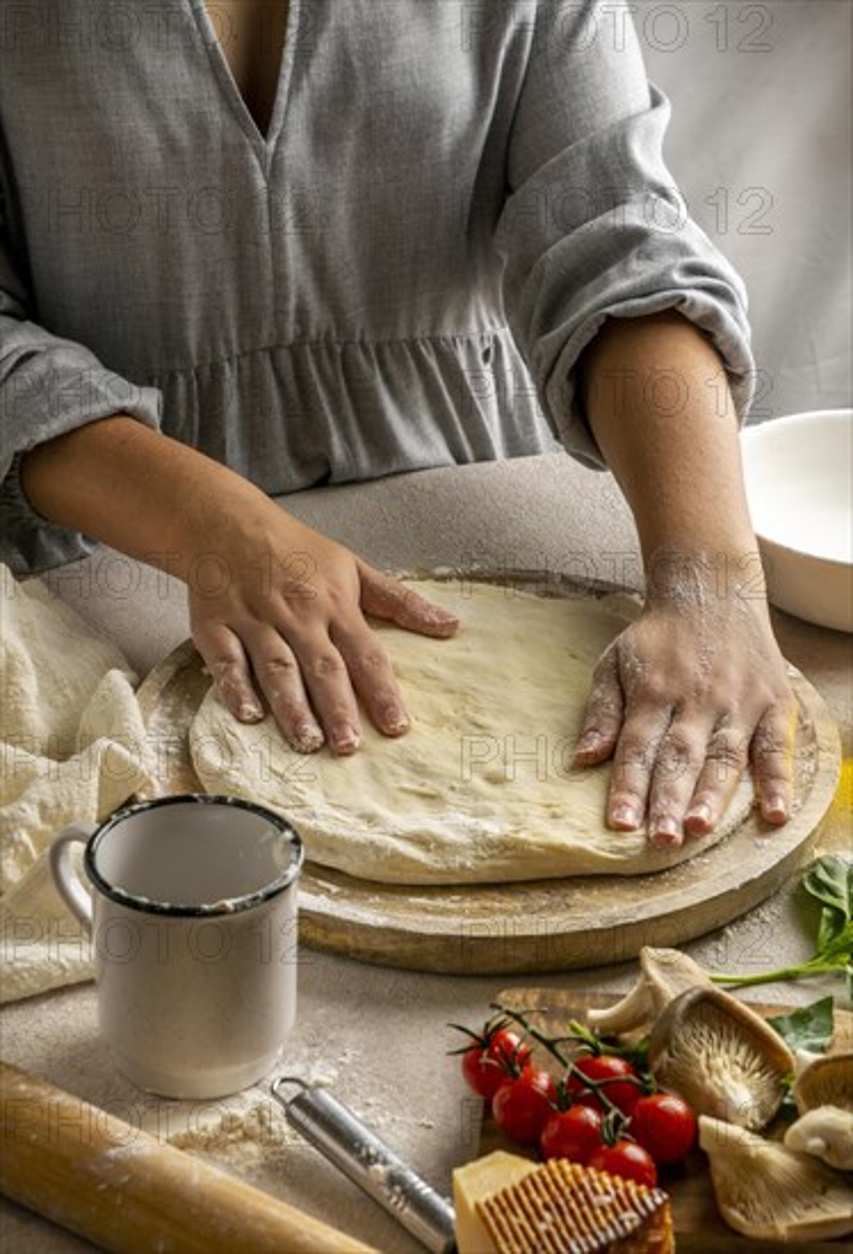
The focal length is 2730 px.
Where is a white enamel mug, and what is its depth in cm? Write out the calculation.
Pixel: (190, 938)
Edge pixels: (172, 796), (210, 1095)
Size in the image = √((210 − 172)² + (1095 − 796)²) = 301 px
Physical size ≈ 12.4 cm
Distance from the camera = focal length × physical size ÷ size in the image = 2730 × 12.4 ÷ 301 = 112.5 cm
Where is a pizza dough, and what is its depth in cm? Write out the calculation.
Pixel: (459, 755)
Edge pixels: (204, 783), (746, 783)
Size in the image = 746 − 204 = 542 px
Physical size ≈ 26.2 cm
Distance from the camera = focal length × physical size ÷ size in the image = 2730 × 26.2 ÷ 542 = 132.0 cm
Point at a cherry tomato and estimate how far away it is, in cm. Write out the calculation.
Pixel: (525, 1104)
Edge pixels: (512, 1138), (539, 1068)
Size in the image = √((539 − 512)² + (1138 − 1068)²) = 75 px
Physical size ≈ 3.0 cm
Distance from the camera = focal length × physical size ÷ size in the image = 2730 × 3.0 ÷ 75 = 109.2 cm
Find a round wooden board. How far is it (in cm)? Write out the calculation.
Pixel: (543, 901)
Edge pixels: (160, 792), (783, 881)
Size in the image = √((783 − 160)² + (881 − 792)²) = 629 px
Physical size ≈ 28.4 cm
Distance from the camera = focal length × physical size ÷ size in the image = 2730 × 28.4 ÷ 629 = 123.3 cm
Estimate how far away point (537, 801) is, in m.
1.293
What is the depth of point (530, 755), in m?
1.335
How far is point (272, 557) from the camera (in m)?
1.406
